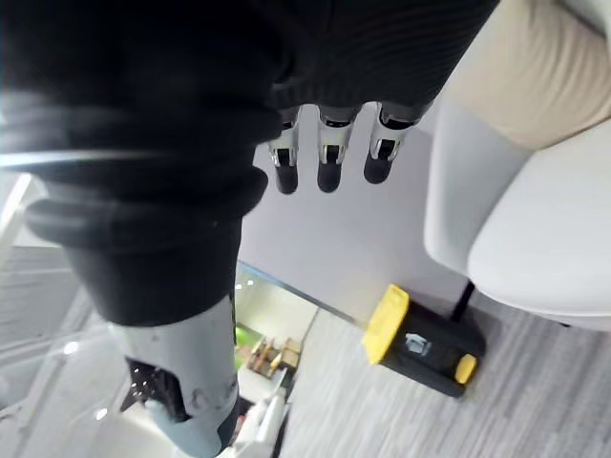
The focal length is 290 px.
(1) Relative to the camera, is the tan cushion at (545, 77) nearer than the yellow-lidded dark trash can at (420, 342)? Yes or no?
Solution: Yes.
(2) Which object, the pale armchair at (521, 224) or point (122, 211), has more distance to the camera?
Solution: pale armchair at (521, 224)
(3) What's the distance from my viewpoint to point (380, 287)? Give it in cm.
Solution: 162.9
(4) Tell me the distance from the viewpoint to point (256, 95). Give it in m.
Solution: 0.057
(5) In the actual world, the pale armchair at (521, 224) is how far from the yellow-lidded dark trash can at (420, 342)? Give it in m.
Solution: 0.779
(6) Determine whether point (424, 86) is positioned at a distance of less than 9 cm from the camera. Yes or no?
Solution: No.
